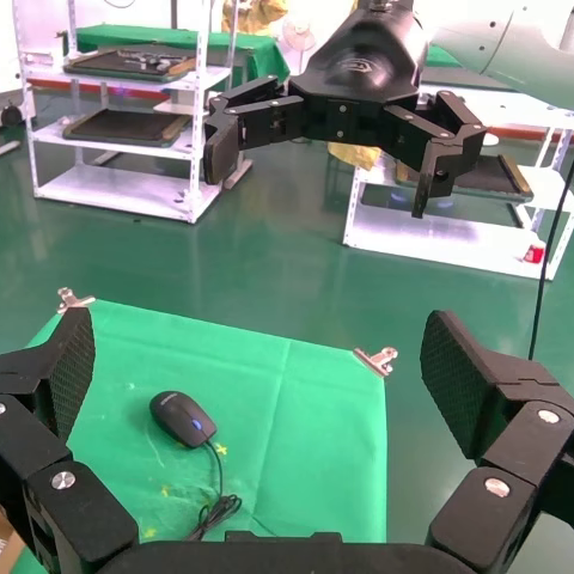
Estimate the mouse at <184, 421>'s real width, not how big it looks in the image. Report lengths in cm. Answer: 5.5 centimeters
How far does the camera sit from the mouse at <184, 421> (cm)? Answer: 68.8 centimeters
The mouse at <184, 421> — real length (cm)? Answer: 9.1 centimeters
